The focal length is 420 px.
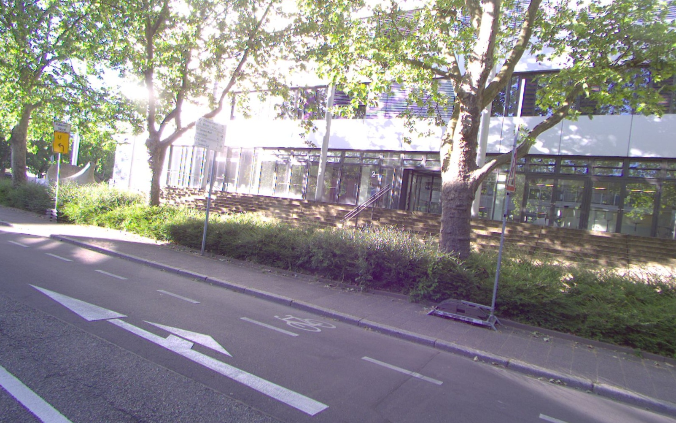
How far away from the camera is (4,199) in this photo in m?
18.0

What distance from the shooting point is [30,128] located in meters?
21.8

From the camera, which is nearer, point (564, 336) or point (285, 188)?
point (564, 336)

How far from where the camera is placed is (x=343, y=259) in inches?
370

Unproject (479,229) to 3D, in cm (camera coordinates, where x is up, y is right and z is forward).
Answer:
(-65, 526, 1568)

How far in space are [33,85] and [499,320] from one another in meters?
21.1

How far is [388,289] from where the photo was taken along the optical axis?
348 inches

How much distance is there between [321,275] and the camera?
9.67m

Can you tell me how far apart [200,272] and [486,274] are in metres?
6.07

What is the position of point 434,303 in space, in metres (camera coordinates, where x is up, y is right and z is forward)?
(-1.72, 1.87, 8.10)

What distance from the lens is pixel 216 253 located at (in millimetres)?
11299

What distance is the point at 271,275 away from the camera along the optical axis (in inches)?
378

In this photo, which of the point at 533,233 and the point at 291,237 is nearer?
the point at 291,237

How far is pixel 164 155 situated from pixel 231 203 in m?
7.54

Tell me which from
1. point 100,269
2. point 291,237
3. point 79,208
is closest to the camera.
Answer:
point 100,269

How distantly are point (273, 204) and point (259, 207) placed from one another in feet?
2.25

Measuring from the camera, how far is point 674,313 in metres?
6.84

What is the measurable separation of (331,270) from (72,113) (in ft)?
60.0

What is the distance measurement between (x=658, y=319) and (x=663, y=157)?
44.1ft

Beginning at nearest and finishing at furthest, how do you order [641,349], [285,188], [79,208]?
1. [641,349]
2. [79,208]
3. [285,188]

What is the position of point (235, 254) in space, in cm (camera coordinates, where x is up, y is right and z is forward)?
(-109, -273, 1092)

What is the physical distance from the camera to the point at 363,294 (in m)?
8.72

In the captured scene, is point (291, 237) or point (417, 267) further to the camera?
point (291, 237)
